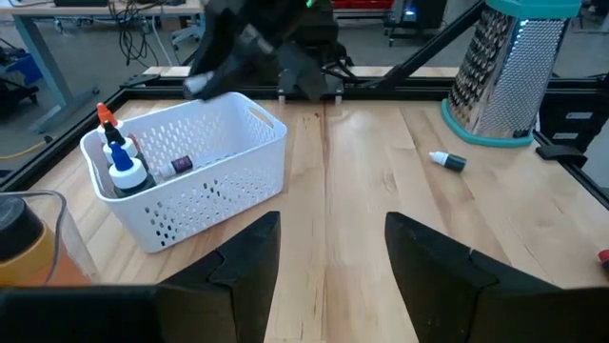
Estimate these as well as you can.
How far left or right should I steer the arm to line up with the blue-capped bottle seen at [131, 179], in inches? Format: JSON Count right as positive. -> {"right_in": -6.4}
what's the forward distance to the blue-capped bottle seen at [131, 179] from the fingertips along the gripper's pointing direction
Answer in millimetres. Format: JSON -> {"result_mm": 151}
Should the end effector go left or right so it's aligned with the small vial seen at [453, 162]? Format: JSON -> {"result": "right"}
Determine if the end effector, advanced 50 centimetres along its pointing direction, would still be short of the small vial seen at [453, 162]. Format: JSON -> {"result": false}
